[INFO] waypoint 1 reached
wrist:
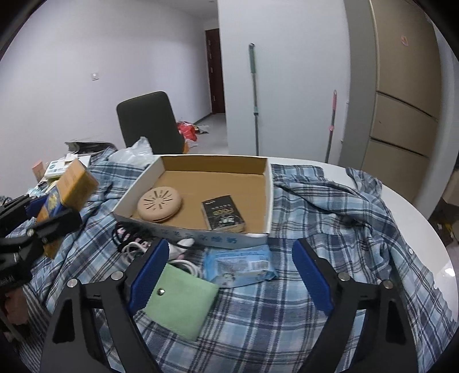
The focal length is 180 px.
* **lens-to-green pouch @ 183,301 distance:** 15.6 cm
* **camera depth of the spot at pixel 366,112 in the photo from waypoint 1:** 67.7 cm
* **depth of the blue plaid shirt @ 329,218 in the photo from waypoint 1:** 24.0 cm
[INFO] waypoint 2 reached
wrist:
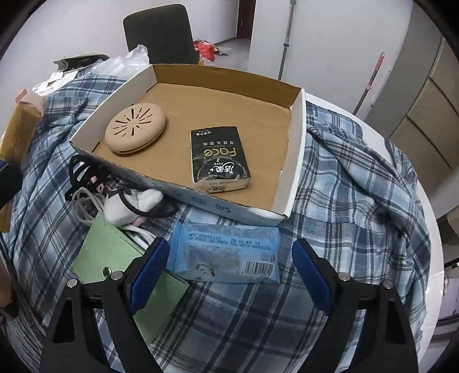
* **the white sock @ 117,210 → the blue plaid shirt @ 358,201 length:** 23.0 cm
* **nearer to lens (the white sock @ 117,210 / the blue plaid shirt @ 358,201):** the white sock
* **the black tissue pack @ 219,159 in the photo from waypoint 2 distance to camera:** 15.0 cm
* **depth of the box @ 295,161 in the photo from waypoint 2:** 13.7 cm
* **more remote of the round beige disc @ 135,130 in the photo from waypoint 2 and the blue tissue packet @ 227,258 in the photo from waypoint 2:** the round beige disc
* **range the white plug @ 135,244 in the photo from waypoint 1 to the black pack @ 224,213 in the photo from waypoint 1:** 13.2 cm
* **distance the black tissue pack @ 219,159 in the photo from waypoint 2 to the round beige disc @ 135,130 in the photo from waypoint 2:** 11.1 cm
